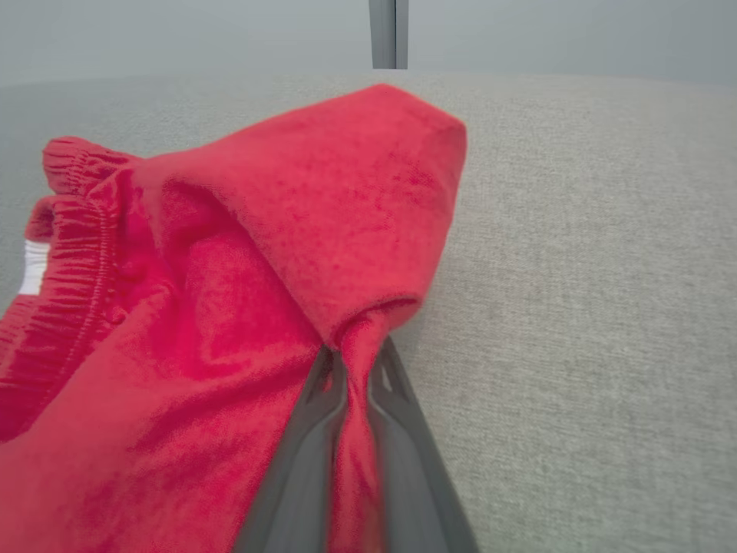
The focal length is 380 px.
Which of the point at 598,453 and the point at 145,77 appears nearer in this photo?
the point at 598,453

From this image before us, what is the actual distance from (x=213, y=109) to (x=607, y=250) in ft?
0.906

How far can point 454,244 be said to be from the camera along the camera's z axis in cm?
16.7

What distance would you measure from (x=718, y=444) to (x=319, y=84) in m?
0.322

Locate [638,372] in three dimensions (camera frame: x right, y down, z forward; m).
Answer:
(0.088, 0.031, 0.125)

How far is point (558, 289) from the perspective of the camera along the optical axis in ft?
0.487

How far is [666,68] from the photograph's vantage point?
0.521 metres

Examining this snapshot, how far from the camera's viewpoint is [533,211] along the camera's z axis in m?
0.180

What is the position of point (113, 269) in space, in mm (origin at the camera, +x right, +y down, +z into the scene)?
(-90, -2, 127)

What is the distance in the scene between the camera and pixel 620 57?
529 millimetres

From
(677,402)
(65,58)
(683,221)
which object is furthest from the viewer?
(65,58)

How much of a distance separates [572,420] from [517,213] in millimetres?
96

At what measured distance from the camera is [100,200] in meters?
0.133

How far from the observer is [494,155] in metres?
0.216

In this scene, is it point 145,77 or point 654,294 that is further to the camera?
point 145,77

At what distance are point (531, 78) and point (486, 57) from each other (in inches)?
12.64

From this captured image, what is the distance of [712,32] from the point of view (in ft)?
1.595

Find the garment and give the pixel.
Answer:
[223,307]
